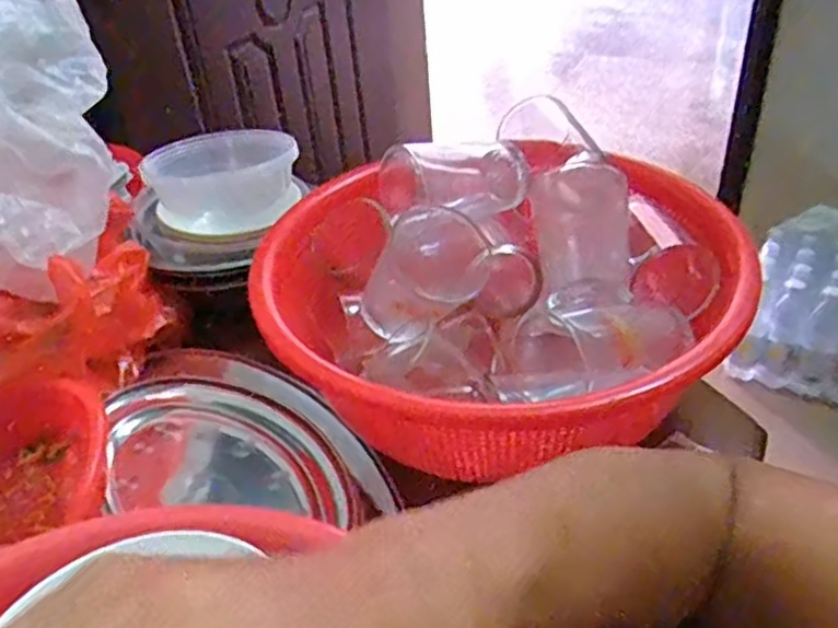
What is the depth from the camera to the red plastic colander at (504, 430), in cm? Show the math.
Opposite edges: (253, 320), (760, 295)
Actual size across the line of sight ~ 31.3 cm
Size in pixels = sqrt((760 - 253)**2 + (320 - 295)**2) = 508 px
Focal length ~ 760 px
Distance from the camera = focal length * actual size / size in pixels = 760 * 31.3 / 508 = 46.8 cm
